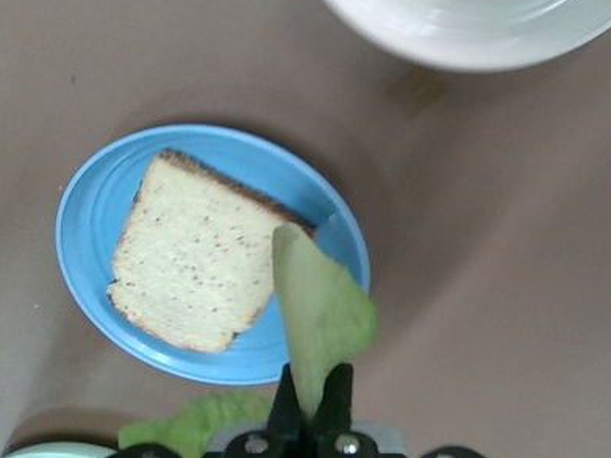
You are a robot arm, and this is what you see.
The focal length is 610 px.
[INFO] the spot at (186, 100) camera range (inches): 14.0
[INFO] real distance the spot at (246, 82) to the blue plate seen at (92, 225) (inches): 5.5
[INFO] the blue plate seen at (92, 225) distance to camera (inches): 15.6
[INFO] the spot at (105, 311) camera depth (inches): 16.8
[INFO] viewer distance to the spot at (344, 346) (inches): 6.1
